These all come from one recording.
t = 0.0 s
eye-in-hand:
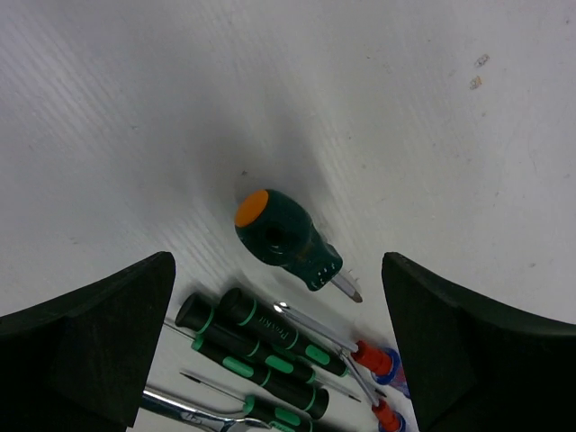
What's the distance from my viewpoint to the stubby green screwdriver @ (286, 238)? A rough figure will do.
approx. 16cm
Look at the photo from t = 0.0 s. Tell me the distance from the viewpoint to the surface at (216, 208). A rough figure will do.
approx. 18cm
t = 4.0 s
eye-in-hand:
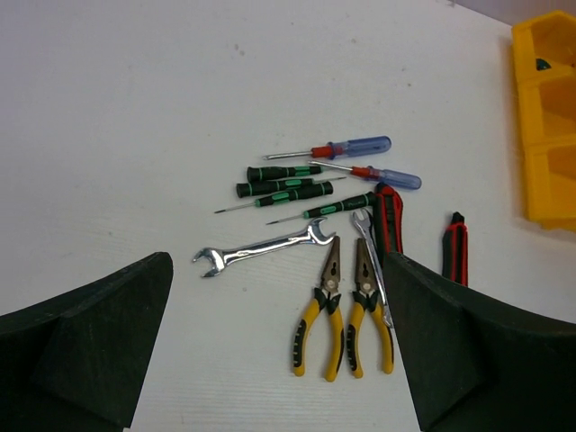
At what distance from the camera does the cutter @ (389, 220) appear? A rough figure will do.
approx. 44cm
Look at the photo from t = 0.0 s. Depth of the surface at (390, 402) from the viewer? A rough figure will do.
approx. 26cm
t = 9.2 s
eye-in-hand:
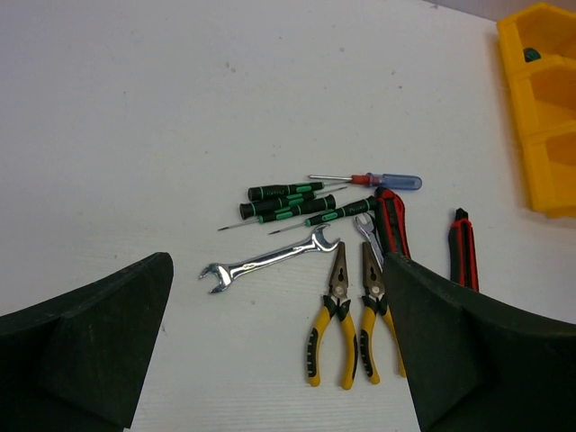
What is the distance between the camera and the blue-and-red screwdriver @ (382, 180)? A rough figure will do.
approx. 47cm
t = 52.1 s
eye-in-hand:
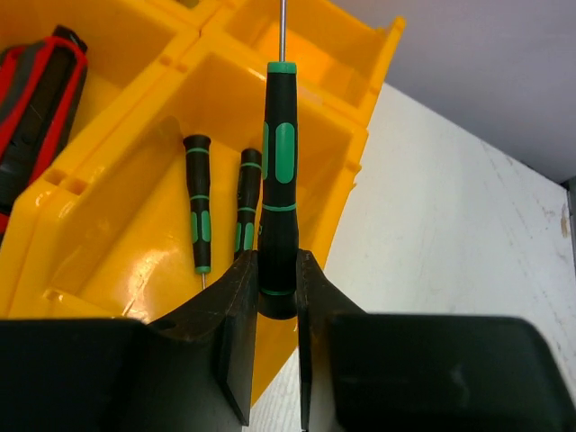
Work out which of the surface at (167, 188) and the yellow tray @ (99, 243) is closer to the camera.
the yellow tray @ (99, 243)
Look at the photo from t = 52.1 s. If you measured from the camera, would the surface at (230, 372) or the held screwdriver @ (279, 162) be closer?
the surface at (230, 372)
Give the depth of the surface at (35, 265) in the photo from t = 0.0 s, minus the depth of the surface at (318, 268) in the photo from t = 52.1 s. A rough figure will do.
5cm
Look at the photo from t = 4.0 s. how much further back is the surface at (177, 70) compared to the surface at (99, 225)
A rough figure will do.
approx. 7cm
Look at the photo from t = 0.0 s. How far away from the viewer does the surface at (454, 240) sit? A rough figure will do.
approx. 22cm
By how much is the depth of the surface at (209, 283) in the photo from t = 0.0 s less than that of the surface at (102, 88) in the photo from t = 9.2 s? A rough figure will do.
22cm
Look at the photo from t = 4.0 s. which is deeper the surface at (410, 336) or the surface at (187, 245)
the surface at (187, 245)
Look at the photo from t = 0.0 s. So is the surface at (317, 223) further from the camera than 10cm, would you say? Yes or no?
yes
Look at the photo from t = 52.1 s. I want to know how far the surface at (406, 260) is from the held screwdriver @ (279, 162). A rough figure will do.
approx. 20cm
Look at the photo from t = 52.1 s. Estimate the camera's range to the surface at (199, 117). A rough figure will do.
approx. 25cm
